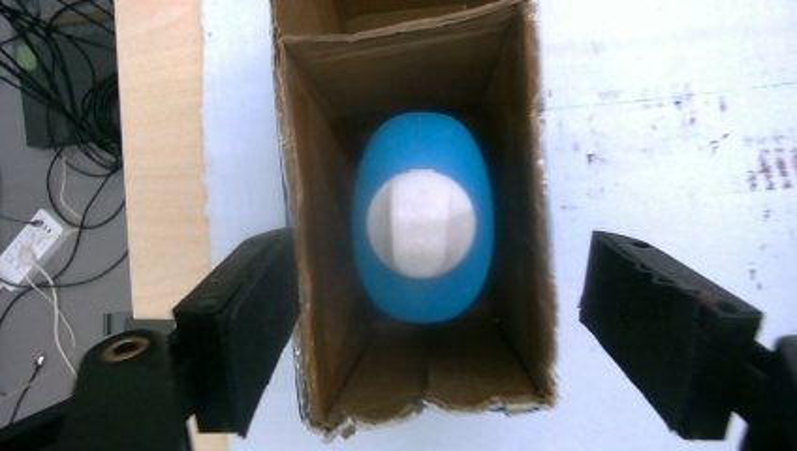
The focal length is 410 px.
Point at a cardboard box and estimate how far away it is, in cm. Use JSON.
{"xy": [382, 59], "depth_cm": 17.8}
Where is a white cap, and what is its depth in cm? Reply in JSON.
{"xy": [421, 215], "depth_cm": 11.8}
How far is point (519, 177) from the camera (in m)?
0.170
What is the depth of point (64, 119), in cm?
95.0
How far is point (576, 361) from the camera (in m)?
0.305
